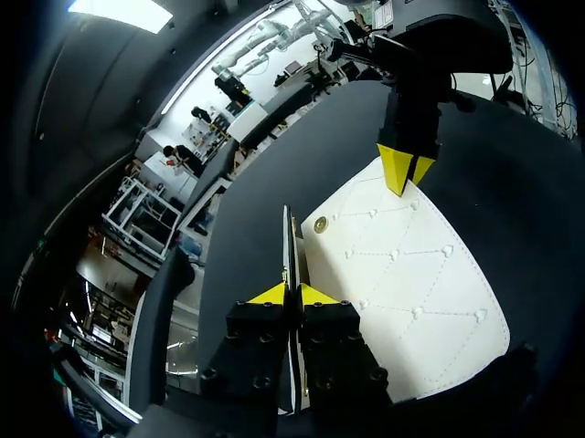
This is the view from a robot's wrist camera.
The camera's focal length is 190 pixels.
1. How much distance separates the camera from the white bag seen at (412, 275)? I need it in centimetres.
~10.5 cm
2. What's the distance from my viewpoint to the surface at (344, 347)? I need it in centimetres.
~6.4 cm
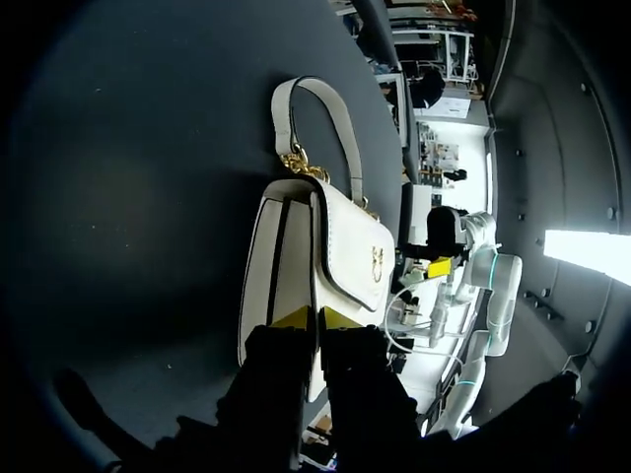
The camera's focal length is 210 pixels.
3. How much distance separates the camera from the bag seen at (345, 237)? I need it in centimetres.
~13.0 cm
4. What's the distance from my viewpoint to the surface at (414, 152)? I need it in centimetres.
~155.9 cm
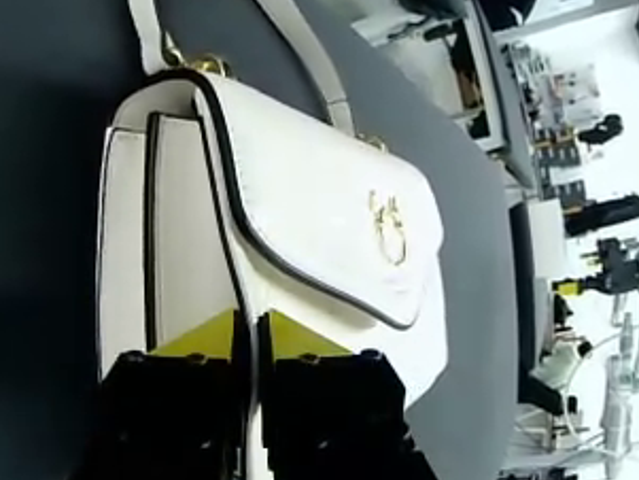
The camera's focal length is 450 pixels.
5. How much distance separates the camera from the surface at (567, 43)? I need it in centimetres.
~422.6 cm
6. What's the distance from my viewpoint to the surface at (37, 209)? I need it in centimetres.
~12.5 cm
